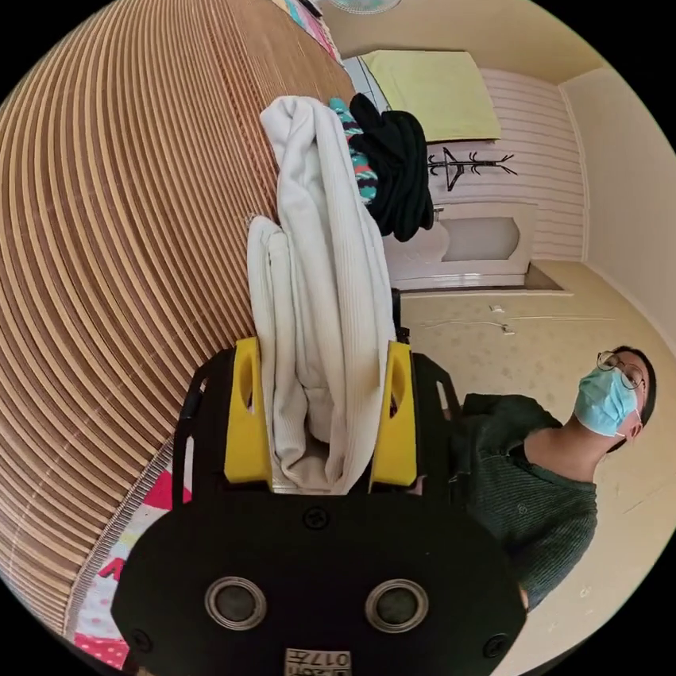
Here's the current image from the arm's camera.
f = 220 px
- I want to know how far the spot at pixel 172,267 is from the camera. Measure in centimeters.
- 9.9 cm
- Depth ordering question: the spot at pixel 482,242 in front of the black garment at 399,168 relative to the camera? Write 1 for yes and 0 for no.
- 0
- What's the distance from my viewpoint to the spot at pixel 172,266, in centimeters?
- 9.9 cm
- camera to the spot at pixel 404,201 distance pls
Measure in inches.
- 21.9 in
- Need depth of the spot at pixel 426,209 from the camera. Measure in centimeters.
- 59.7 cm
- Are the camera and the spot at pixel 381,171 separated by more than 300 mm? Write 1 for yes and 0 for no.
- 1
